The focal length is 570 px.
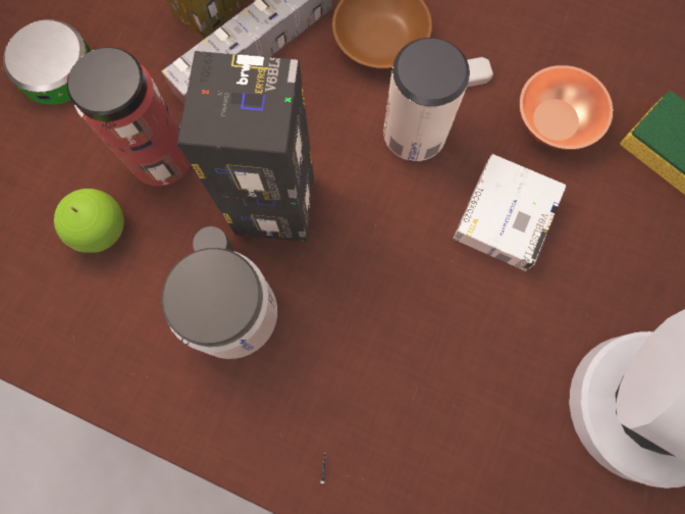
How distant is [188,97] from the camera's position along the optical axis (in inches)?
15.04

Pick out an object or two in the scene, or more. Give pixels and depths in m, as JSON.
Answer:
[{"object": "jar", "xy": [219, 303], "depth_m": 0.461}, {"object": "can", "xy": [44, 59], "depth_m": 0.588}]

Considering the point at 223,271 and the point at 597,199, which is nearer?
the point at 223,271

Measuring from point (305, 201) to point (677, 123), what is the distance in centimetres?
37.9

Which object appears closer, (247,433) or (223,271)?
(223,271)

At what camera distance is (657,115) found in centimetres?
57.7

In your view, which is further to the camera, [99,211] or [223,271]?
[99,211]

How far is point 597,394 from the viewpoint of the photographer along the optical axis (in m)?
0.505

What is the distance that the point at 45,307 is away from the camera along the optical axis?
559 millimetres

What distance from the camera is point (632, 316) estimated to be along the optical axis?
21.94 inches

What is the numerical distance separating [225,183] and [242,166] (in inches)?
1.57

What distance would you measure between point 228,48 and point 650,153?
0.438 meters

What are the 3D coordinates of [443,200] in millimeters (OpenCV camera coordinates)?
(103, -58, 587)

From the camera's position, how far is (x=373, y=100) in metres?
0.615

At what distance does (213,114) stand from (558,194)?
0.347 metres

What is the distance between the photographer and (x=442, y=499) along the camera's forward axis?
1.694ft

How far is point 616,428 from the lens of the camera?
498 mm

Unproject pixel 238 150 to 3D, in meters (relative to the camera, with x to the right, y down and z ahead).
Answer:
(-0.069, -0.070, 0.375)
